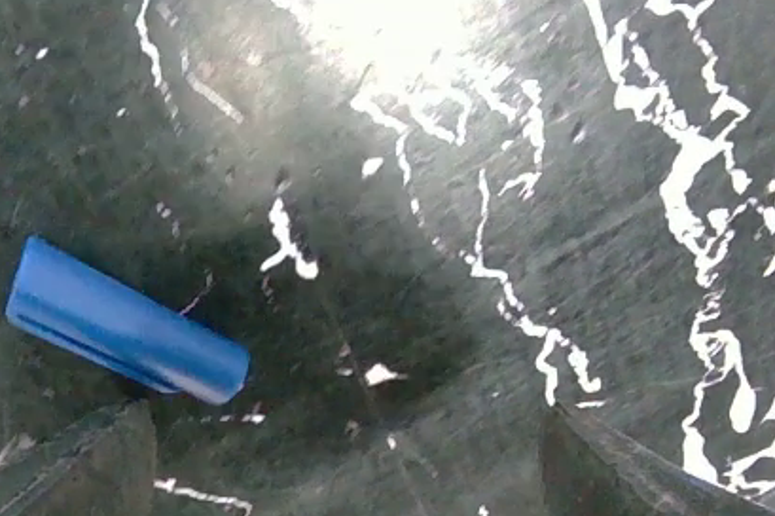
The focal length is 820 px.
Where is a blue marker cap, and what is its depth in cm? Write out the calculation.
Pixel: (76, 308)
Endpoints: (16, 277), (239, 389)
Size in the image = √((239 − 16)² + (389 − 277)²) = 250 px
True size ≈ 4.1 cm
Depth = focal length × true size / size in the image = 820 × 4.1 / 250 = 13.4 cm
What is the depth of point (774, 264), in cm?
18.1
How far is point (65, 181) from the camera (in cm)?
12.6
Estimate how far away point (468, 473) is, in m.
0.18
